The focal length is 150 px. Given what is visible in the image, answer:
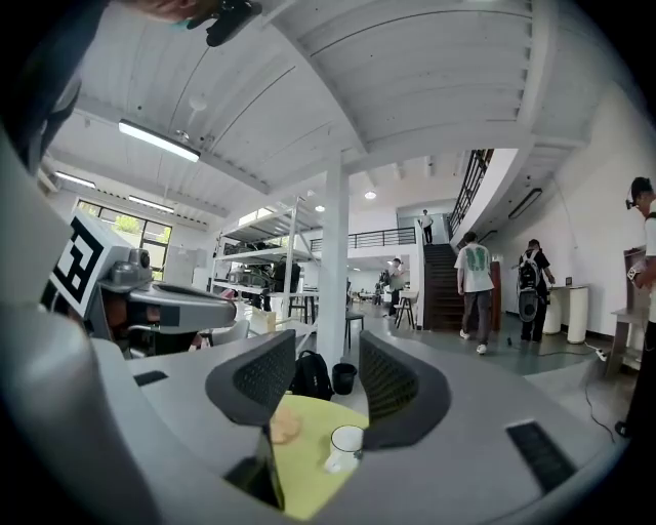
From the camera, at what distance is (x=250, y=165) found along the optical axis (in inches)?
83.85

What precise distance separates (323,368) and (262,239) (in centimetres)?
221.6

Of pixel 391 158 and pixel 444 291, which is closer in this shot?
pixel 391 158

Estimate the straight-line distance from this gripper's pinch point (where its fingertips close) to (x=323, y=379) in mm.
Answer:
1475

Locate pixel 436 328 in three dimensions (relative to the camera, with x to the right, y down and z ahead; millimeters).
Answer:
(2276, 1464, 2741)

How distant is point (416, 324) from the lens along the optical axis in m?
2.855

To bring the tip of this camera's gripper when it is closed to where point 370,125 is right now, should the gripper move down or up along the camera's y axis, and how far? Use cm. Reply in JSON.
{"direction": "up", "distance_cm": 157.4}

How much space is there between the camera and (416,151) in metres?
1.408

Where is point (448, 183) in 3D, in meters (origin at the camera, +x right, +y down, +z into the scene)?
(4.954, -3.154, 5.093)

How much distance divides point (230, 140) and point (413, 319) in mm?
4638

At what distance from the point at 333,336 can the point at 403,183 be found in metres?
6.977

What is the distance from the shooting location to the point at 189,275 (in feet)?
12.974

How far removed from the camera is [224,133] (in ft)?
4.774

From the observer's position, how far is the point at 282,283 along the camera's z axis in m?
1.357

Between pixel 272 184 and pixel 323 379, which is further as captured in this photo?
pixel 272 184

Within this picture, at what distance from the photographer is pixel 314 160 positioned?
2.066 metres

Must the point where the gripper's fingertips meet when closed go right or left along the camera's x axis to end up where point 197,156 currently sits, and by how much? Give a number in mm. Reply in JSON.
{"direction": "left", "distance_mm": 1632}

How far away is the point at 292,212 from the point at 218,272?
509.0cm

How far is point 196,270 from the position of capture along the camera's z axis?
13.712 ft

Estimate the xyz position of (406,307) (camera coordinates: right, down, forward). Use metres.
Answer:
(1.748, 1.069, 3.189)

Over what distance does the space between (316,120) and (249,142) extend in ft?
3.131

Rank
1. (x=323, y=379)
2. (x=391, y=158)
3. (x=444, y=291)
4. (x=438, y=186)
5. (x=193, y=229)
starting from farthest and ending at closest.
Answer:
(x=438, y=186) → (x=193, y=229) → (x=444, y=291) → (x=391, y=158) → (x=323, y=379)

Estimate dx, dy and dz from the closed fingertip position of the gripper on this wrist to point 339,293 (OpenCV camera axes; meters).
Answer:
(0.128, 0.310, 1.507)

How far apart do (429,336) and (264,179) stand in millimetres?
4030

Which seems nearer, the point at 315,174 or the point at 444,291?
the point at 315,174

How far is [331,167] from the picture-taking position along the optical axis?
6.101 ft

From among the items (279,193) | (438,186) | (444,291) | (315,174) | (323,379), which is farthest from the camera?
(438,186)
